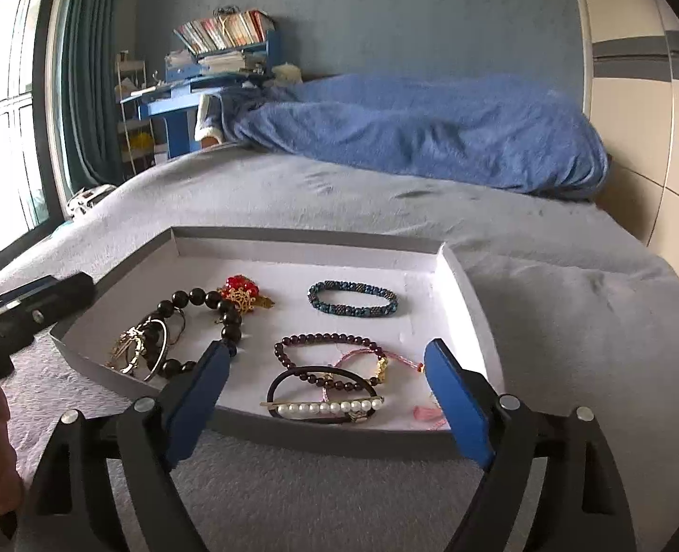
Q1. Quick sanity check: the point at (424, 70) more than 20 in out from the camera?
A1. Yes.

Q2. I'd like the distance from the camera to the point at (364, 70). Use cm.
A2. 131.9 cm.

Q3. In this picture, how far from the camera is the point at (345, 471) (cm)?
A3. 12.1 cm.

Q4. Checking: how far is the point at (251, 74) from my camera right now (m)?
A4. 1.029 m.

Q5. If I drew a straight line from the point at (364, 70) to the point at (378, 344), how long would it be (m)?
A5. 1.634 m.

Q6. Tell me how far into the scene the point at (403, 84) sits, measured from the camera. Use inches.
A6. 34.9 in.

